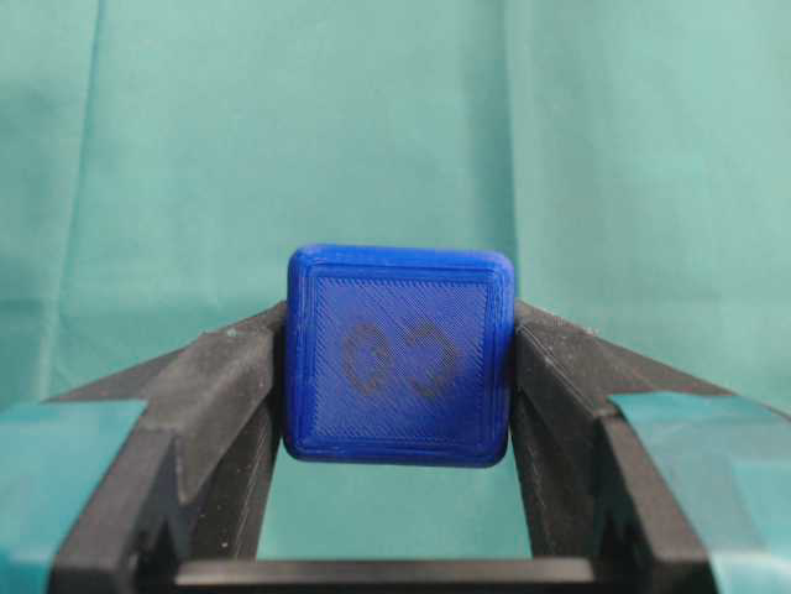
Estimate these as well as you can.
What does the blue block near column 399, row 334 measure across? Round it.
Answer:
4 cm
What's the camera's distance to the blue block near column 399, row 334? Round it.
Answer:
14 cm
